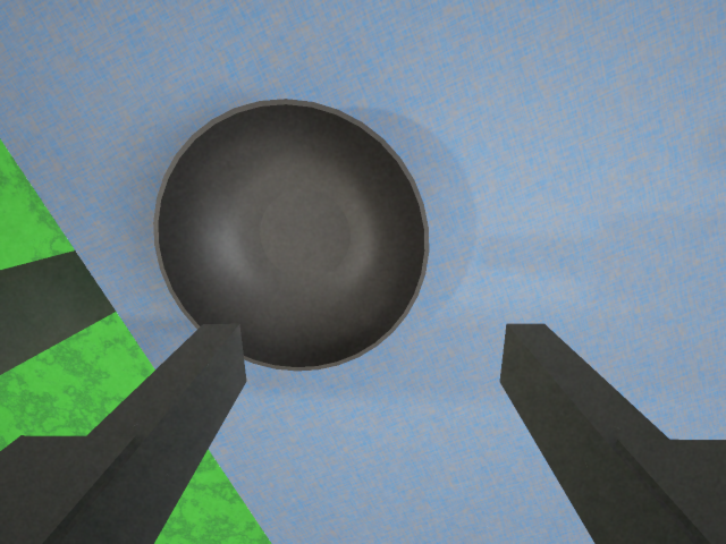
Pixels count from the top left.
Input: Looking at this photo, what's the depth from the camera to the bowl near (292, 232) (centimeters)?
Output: About 27.9 cm.
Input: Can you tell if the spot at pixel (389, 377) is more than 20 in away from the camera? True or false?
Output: False.
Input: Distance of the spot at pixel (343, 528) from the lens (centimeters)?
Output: About 36.4 cm.
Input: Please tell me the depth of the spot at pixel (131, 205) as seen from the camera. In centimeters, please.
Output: About 27.9 cm.
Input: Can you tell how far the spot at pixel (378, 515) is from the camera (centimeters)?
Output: About 35.9 cm.
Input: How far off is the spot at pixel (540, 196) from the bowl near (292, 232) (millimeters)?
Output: About 194 mm.
